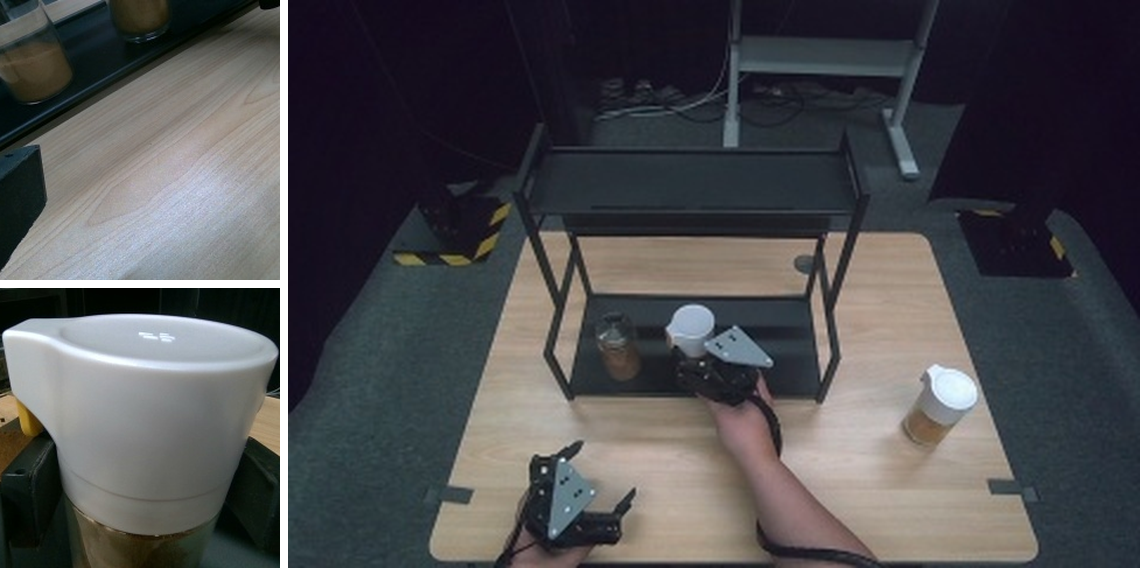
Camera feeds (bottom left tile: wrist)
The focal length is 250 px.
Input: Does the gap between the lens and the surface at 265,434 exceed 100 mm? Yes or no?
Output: Yes
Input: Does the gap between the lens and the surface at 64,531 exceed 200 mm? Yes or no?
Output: No
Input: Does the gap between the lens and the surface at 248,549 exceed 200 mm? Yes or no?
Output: No
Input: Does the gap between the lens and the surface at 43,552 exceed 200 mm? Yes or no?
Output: No
